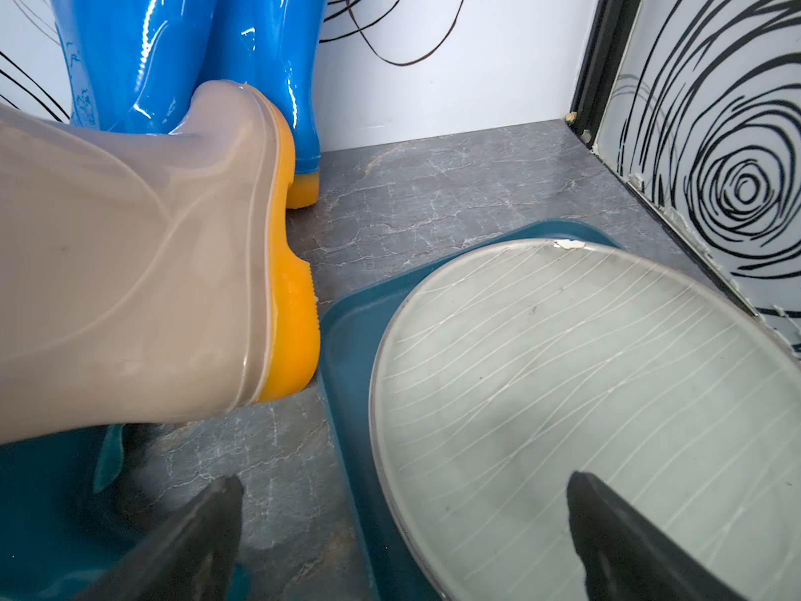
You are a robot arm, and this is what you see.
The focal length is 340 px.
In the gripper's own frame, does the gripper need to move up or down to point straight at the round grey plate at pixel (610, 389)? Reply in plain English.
For pointing at the round grey plate at pixel (610, 389), the required vertical shift in gripper coordinates is down.
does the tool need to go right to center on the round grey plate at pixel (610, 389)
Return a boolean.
True
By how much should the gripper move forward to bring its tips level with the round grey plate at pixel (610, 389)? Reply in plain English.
The fingertips would come level with the round grey plate at pixel (610, 389) after a forward move of 7.3 centimeters.
